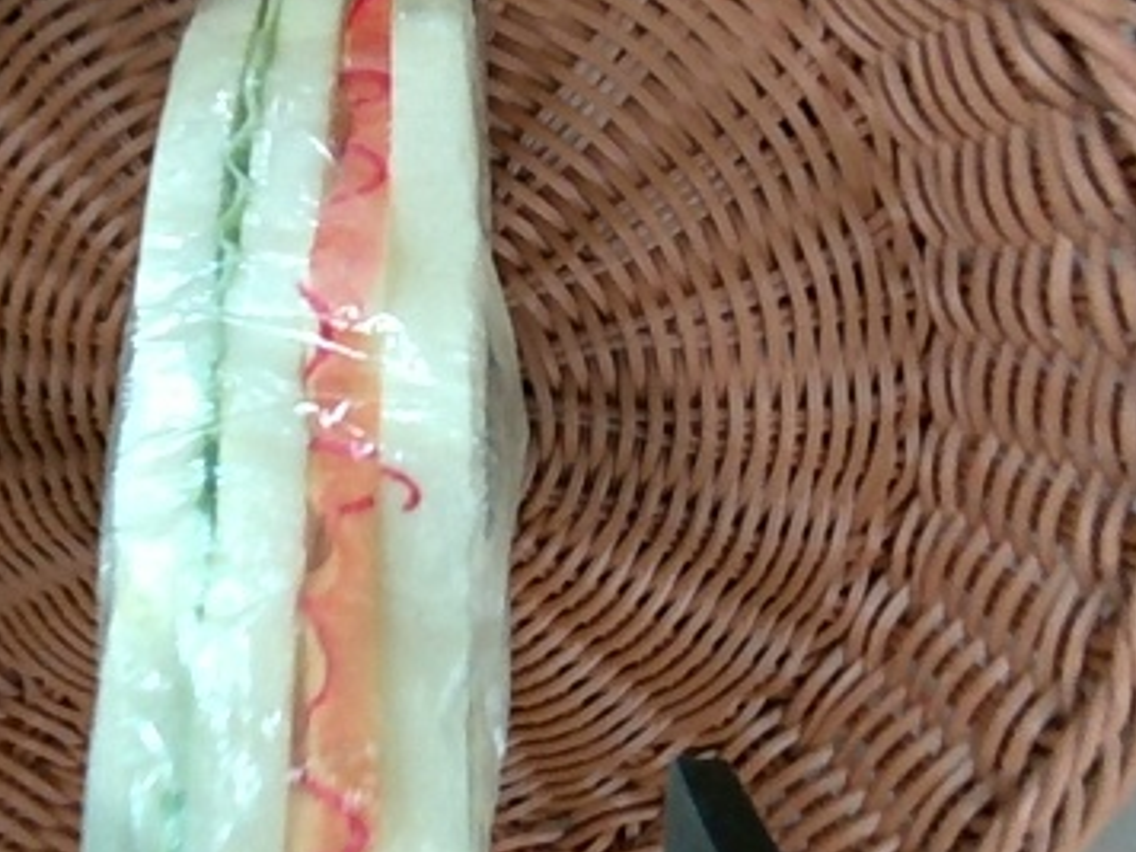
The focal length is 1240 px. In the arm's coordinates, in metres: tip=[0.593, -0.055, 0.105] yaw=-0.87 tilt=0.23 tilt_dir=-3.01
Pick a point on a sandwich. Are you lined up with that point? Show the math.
Sandwich: at (301, 617)
Going straight down, the gripper lands at: (312, 773)
Offset right in the picture ≈ -0.001 m
Offset up in the picture ≈ 0.024 m
Picture right, in the arm's axes = (cos(yaw), sin(yaw)) = (cos(-0.87), sin(-0.87)) = (0.645, -0.764)
Picture up, in the arm's axes = (-sin(yaw), cos(yaw)) = (0.764, 0.645)
Move = offset right · picture right + offset up · picture up = -0.001 · (0.645, -0.764) + 0.024 · (0.764, 0.645) = (0.018, 0.016) m
New position = tip + move = (0.593, -0.055) + (0.018, 0.016) = (0.611, -0.039) m
Length of the move = √(0.018² + 0.016²) = 0.024 m
Lined up (within 0.02 m)? 0.024 ≥ 0.02, so no
